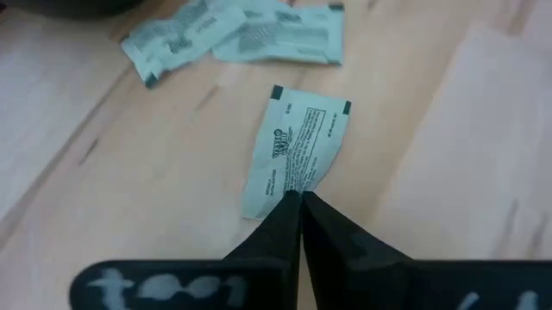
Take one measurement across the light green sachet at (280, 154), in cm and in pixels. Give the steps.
True size ≈ 3.3 cm
Edge pixels: (254, 149), (330, 166)
Size in the image = √((330 − 254)² + (166 − 149)²) = 78 px
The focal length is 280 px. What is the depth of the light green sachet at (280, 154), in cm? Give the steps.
Depth = focal length × true size / size in the image = 280 × 3.3 / 78 = 11.8 cm
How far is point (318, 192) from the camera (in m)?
0.116
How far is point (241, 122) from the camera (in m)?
0.123
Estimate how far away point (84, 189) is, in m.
0.118
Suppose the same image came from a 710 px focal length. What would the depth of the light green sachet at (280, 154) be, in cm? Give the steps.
Depth = focal length × true size / size in the image = 710 × 3.3 / 78 = 30.0 cm
